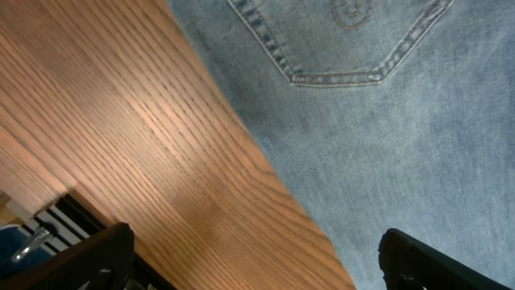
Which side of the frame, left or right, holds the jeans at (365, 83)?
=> right
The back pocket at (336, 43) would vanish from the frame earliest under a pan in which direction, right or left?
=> left
